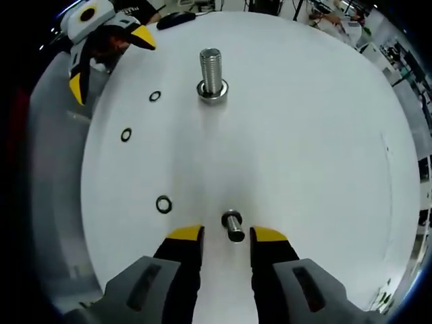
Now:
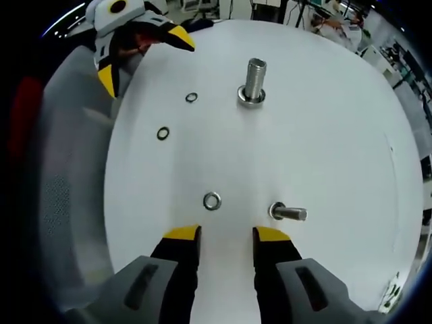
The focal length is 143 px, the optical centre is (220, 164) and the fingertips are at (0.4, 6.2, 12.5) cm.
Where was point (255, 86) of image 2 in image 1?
[213, 79]
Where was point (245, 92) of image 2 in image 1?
[205, 86]
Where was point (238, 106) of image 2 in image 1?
[199, 103]
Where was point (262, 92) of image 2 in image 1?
[224, 86]
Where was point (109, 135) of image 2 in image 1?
[85, 136]
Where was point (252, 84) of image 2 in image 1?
[209, 77]
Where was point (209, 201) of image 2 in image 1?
[163, 204]
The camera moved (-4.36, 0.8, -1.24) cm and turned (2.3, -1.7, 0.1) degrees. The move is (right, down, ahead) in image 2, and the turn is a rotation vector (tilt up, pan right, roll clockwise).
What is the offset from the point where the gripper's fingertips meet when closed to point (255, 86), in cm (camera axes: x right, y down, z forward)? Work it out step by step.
Same point in image 1: (213, 79)
Lens distortion: too large to triangulate
Depth ≈ 14.3 cm
Right of the camera ≈ 3.9 cm
Down from the camera ≈ -8.9 cm
Offset = (right, down, depth) - fingertips = (3.9, -8.9, 14.3) - (0.4, 6.2, 12.5) = (3.5, -15.1, 1.8) cm
Between the fingers? no
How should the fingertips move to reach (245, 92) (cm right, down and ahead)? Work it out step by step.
Same point in image 1: (205, 86)
Lens distortion: too large to triangulate
Depth ≈ 16.2 cm
Right of the camera ≈ 3.1 cm
Down from the camera ≈ -9.2 cm
Offset = (right, down, depth) - fingertips = (3.1, -9.2, 16.2) - (0.4, 6.2, 12.5) = (2.7, -15.4, 3.7) cm
Between the fingers? no
